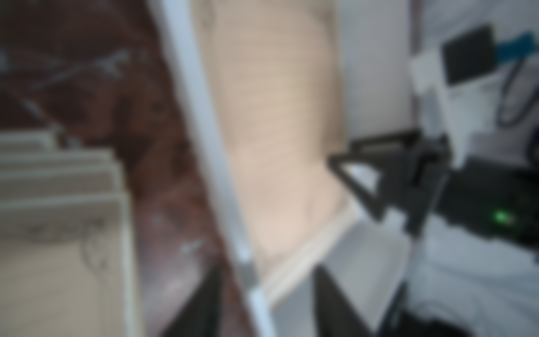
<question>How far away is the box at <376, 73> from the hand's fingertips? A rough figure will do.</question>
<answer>~10 inches</answer>
